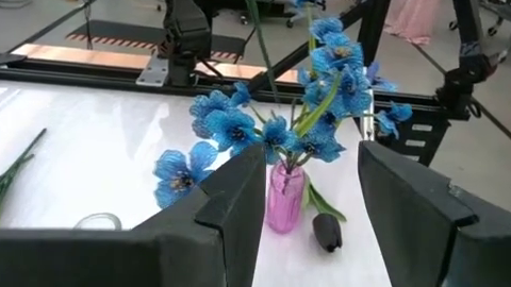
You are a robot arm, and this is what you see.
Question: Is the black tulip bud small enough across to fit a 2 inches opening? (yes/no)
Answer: Yes.

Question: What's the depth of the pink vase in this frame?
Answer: 16.4 inches.

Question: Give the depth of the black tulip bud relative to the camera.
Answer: 16.8 inches.

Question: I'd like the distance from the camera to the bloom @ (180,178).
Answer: 6.5 inches.

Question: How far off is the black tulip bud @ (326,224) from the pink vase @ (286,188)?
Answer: 2.7 inches.

